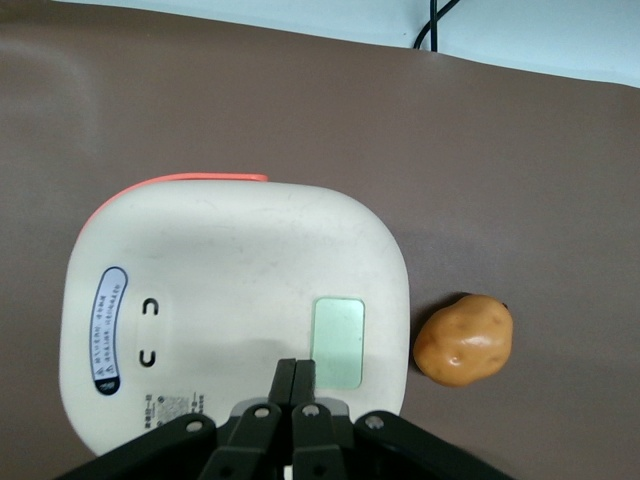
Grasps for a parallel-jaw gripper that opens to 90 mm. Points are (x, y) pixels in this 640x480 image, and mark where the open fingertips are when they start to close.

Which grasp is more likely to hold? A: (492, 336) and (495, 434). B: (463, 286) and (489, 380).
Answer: B

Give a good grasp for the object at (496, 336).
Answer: [[441, 295], [483, 383]]

